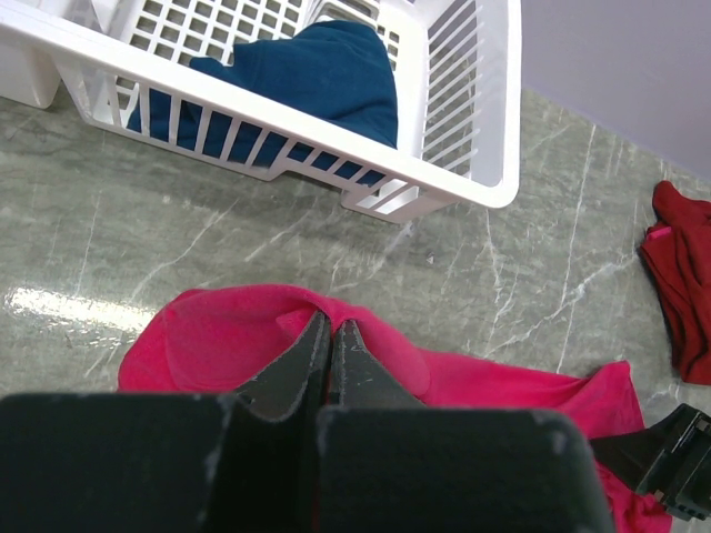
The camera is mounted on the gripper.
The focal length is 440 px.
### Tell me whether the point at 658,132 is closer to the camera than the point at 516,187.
nope

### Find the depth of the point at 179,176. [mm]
Roughly 376 mm.

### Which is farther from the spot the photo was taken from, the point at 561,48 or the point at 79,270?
The point at 561,48 is the farther one.

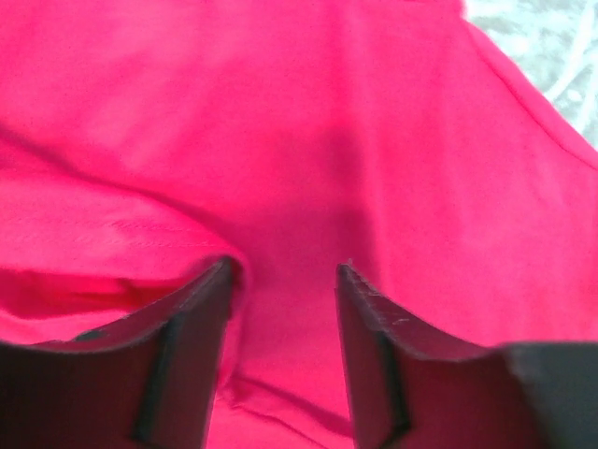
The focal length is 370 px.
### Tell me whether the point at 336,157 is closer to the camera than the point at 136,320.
nope

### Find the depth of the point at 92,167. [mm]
Roughly 156 mm.

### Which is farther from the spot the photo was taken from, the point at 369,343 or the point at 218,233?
The point at 218,233 is the farther one.

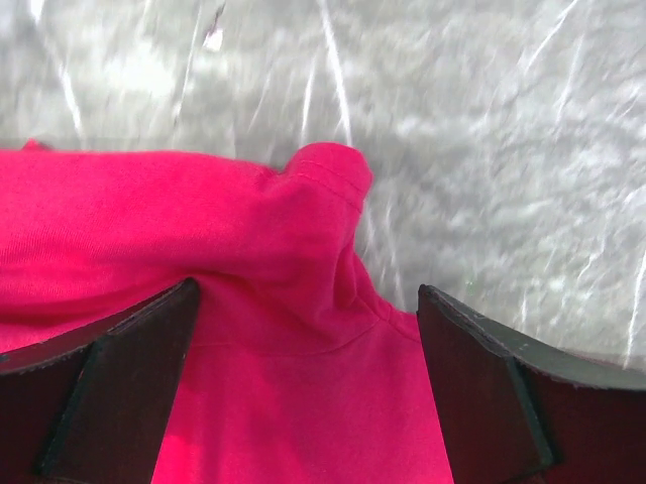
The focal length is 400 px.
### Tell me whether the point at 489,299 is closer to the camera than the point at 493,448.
nope

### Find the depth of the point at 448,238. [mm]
Roughly 182 mm.

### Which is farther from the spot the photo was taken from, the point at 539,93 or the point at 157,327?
The point at 539,93 is the farther one.

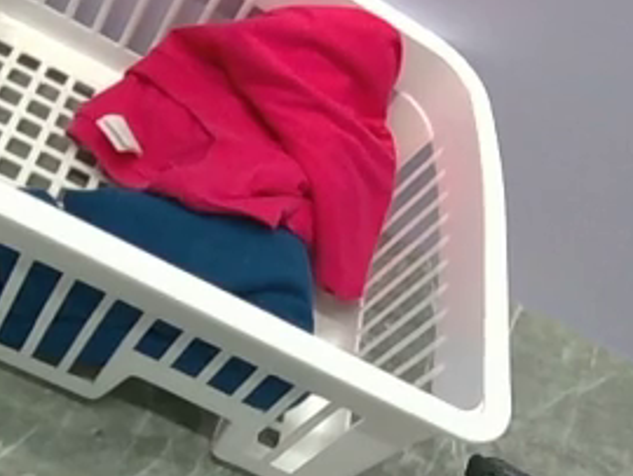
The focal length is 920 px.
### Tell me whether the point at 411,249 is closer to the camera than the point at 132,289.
nope

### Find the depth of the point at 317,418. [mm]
Roughly 451 mm.

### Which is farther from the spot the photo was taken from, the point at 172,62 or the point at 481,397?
The point at 172,62 is the farther one.

